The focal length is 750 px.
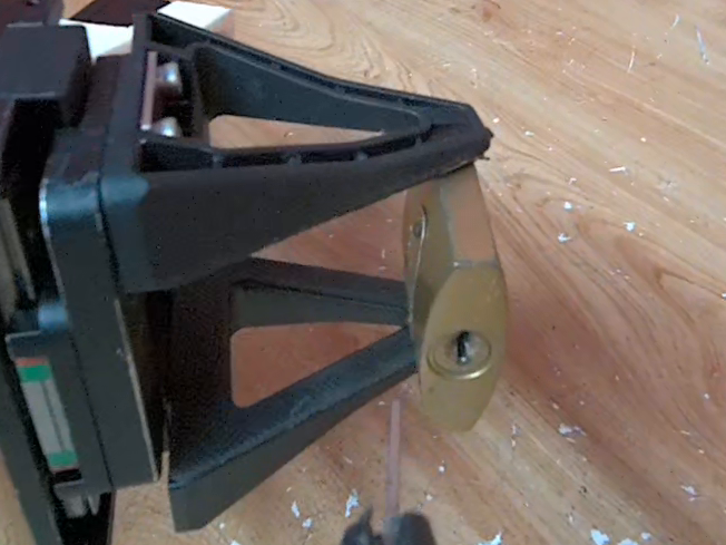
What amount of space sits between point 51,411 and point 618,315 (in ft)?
0.673

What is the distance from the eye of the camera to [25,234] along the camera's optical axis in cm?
12.7

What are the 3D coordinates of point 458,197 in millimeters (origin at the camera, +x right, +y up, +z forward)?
(20, 15, 155)

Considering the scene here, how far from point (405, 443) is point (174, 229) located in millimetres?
158

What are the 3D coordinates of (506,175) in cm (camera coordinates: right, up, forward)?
(6.5, 4.3, 33.9)

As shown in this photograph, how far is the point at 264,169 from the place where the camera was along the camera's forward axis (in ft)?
0.434

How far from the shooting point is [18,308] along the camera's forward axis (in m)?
0.133

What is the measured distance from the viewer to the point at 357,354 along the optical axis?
0.185 m

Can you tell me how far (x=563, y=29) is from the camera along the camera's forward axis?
0.402 meters

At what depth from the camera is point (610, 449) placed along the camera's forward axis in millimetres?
253

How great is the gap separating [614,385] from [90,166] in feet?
0.661

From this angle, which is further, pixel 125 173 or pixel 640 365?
pixel 640 365

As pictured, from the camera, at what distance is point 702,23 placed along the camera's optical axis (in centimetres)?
38.7

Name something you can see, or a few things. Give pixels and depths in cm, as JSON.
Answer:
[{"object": "thin key", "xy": [393, 467], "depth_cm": 26.1}]

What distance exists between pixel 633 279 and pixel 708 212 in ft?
0.160

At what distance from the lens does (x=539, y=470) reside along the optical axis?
253 mm

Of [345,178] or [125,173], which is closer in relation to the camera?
[125,173]
